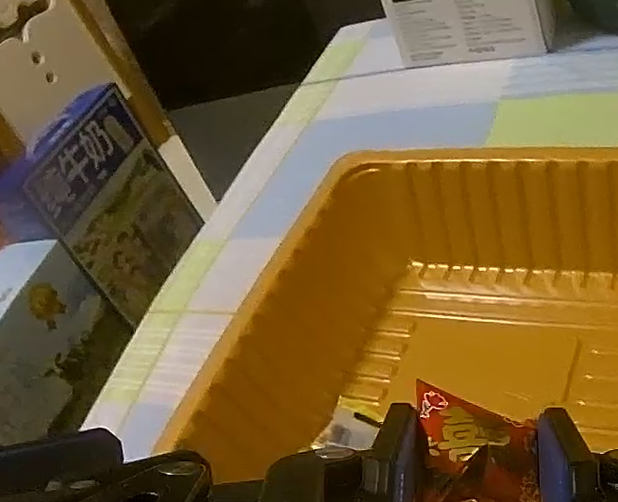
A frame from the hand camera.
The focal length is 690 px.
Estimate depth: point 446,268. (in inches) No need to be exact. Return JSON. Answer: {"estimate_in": 16}
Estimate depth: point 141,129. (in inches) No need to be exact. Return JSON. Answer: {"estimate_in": 38}
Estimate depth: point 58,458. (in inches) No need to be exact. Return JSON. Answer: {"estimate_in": 8}
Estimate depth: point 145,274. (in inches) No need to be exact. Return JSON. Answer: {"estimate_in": 38}
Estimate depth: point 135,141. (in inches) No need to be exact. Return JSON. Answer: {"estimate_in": 38}
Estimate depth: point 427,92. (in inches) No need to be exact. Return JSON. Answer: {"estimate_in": 22}
